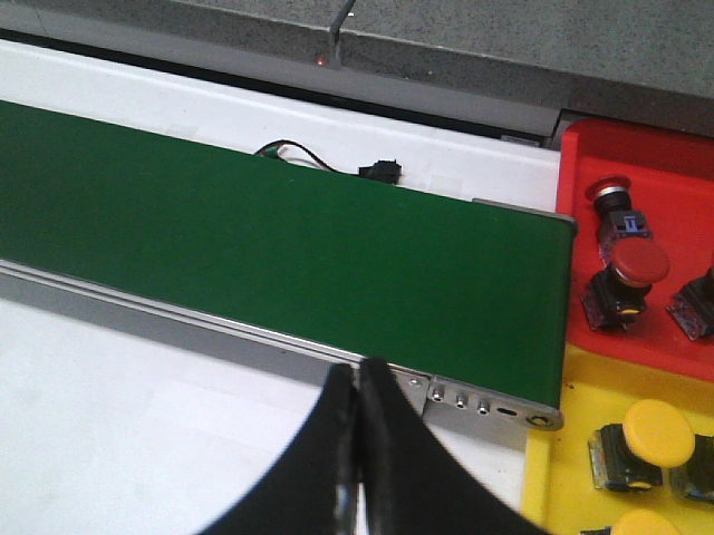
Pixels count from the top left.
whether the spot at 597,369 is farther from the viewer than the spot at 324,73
nope
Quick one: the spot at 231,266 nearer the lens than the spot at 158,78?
yep
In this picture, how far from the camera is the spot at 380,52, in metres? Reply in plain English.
0.521 m, roughly.
